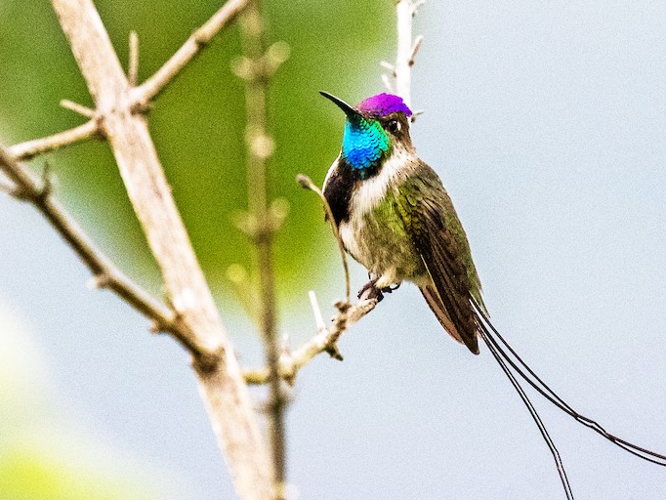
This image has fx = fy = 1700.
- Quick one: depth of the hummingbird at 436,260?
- 18.5 inches
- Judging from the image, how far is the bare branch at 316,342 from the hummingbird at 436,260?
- 3.8 inches
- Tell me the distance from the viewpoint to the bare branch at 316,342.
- 15.0 inches
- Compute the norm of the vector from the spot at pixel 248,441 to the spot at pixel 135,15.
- 11.8 inches
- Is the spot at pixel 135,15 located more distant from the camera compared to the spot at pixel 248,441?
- yes
